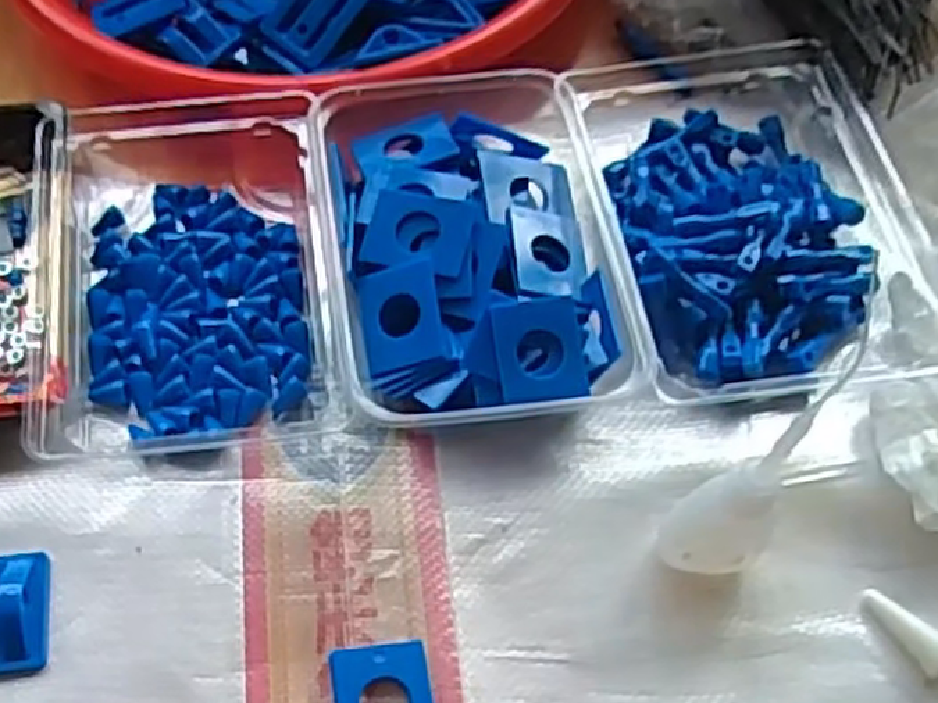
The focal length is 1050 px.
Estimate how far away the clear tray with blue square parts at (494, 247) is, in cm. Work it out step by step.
Opposite edges: (454, 78), (497, 419)
True size ≈ 13.8 cm
Size in the image = √((497 - 454)² + (419 - 78)²) = 344 px
Depth = focal length · true size / size in the image = 1050 · 13.8 / 344 = 42.1 cm
